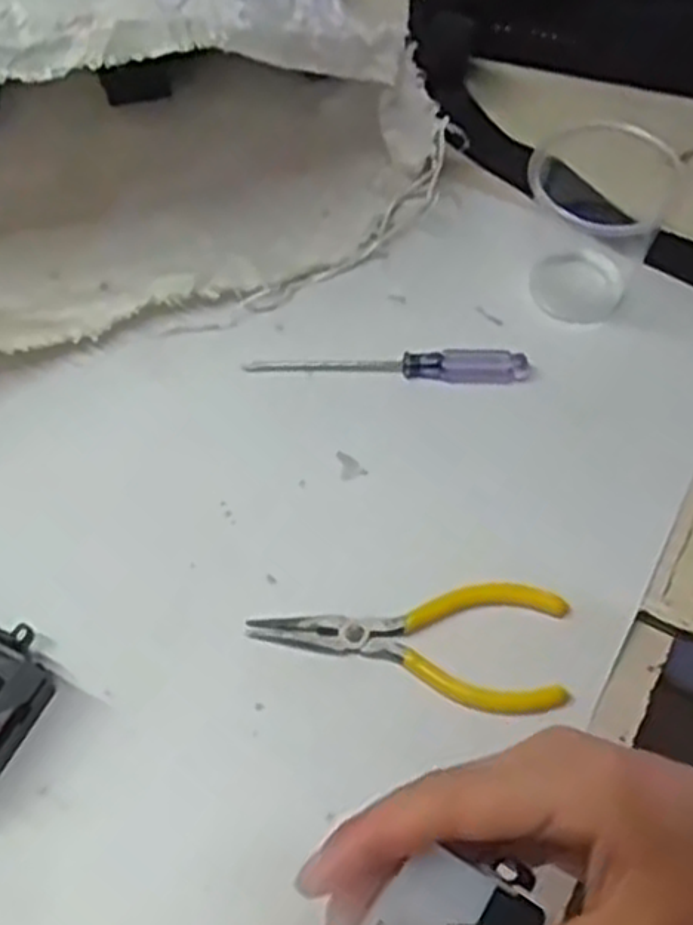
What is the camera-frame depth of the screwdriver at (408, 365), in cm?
45.1
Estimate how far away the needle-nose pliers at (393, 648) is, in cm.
39.1
